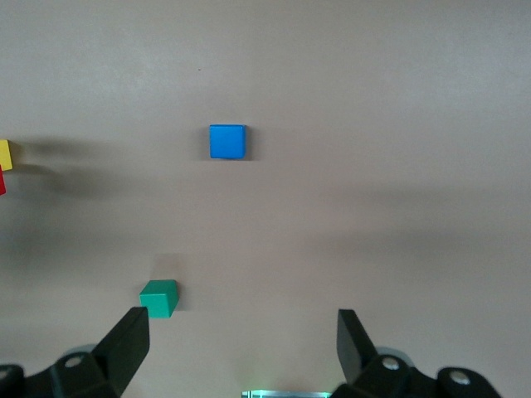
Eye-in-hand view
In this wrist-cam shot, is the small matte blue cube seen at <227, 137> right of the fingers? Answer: No.
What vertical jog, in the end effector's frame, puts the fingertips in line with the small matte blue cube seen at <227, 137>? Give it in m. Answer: up 0.116
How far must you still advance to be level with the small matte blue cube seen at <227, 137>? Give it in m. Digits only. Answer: 0.333
